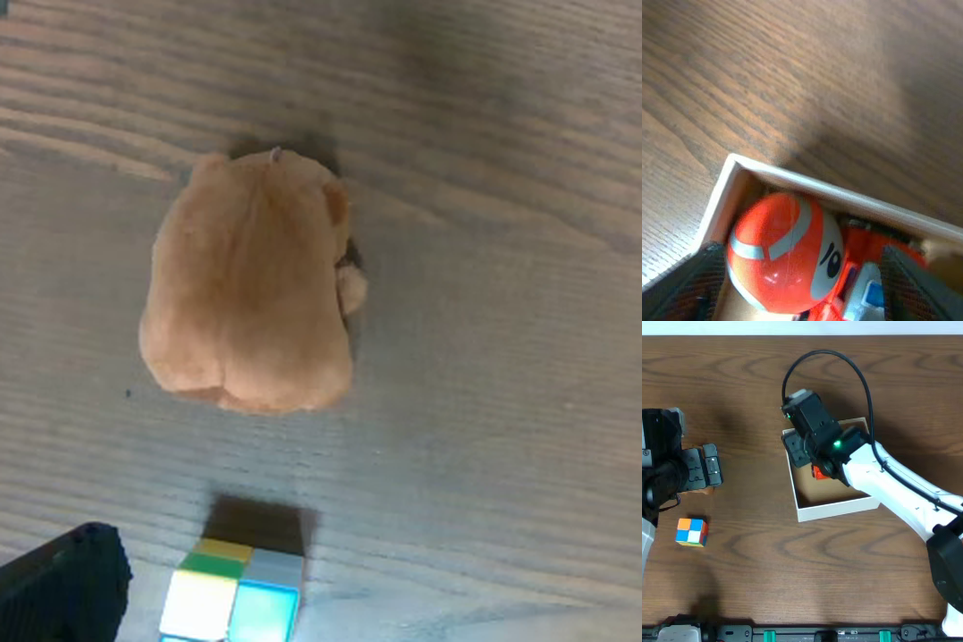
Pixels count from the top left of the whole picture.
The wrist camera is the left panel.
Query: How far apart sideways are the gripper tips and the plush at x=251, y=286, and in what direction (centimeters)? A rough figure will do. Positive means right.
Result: -6
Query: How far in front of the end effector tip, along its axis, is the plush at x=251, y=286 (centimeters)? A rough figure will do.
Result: 14
